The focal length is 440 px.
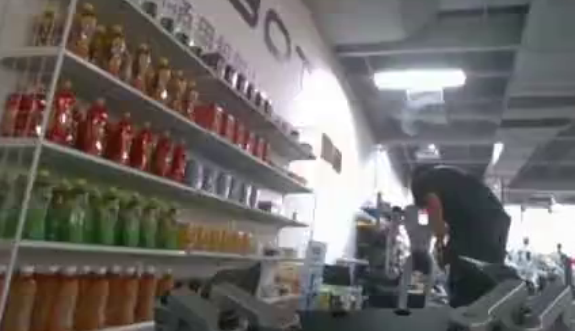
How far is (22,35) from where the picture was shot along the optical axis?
1454 millimetres

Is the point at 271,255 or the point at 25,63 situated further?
the point at 271,255

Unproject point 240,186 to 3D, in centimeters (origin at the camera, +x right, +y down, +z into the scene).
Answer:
(-24.4, 11.4, 246.2)

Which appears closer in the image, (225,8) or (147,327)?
(147,327)

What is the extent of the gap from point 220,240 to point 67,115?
3.406 ft

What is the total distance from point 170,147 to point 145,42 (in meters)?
0.402

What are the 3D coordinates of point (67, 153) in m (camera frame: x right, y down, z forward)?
(-0.623, -0.033, 1.340)

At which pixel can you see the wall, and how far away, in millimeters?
(247, 6), 2781 millimeters

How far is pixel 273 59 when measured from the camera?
3.106 meters

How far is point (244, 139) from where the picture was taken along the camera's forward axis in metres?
2.291

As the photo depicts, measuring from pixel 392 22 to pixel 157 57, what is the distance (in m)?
2.254

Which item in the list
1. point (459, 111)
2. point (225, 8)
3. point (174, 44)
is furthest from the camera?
point (459, 111)

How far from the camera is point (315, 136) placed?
373.8 centimetres

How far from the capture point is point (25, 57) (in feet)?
4.454

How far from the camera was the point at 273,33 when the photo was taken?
10.187 feet

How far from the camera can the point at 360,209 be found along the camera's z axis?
4891 mm

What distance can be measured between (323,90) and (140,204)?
99.77 inches

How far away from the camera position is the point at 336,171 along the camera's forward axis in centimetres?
425.0
